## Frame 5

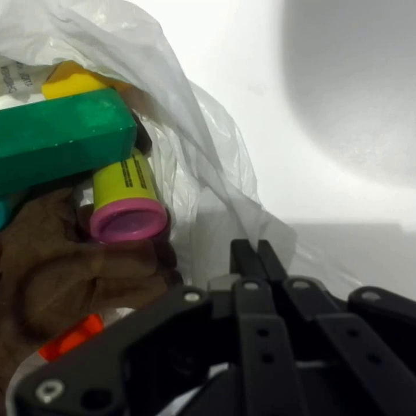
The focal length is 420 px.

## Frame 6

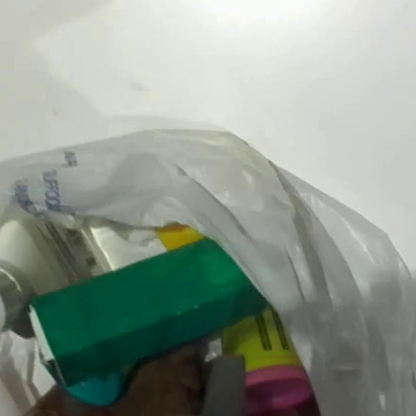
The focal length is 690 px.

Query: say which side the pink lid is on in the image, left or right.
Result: right
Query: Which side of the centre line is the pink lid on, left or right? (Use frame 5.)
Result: left
